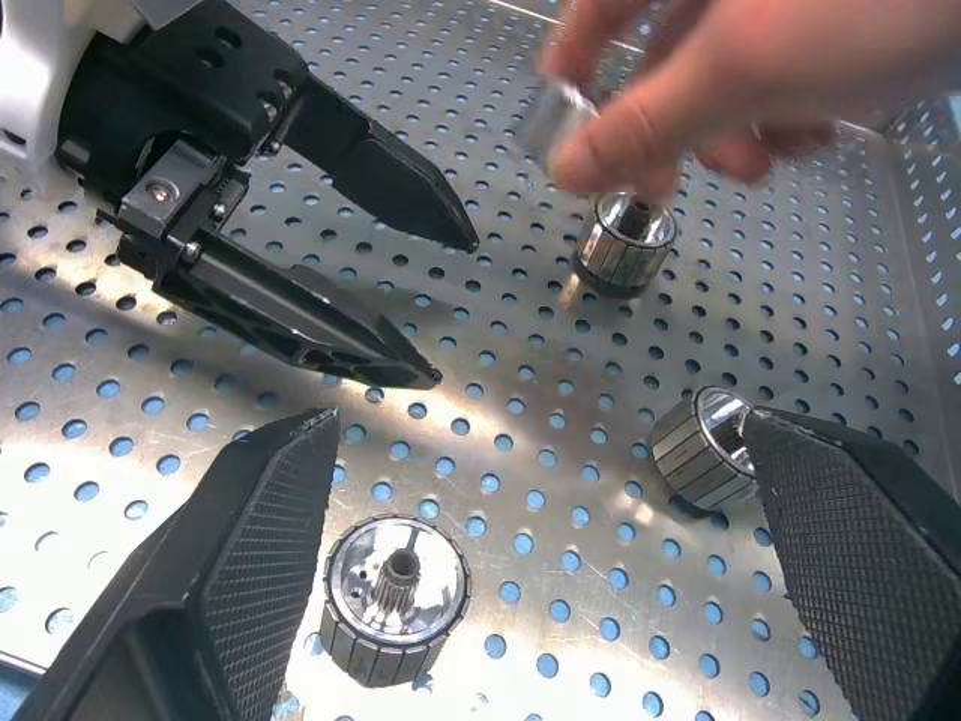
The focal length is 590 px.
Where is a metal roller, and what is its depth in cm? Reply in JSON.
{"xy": [701, 458], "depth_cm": 17.9}
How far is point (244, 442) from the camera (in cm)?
8.0
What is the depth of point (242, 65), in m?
0.148
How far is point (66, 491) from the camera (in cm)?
16.0
